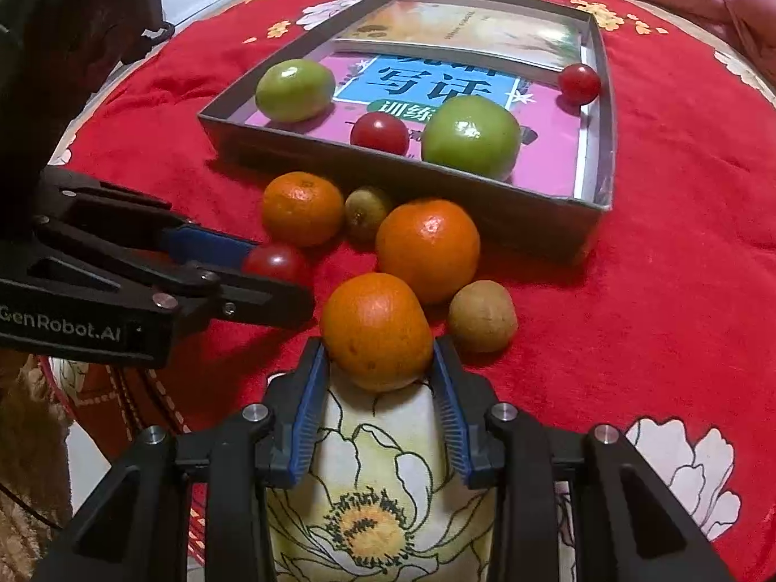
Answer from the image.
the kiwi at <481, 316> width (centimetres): 2.6
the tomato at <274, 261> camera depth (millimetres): 140
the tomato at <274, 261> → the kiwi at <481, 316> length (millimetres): 85
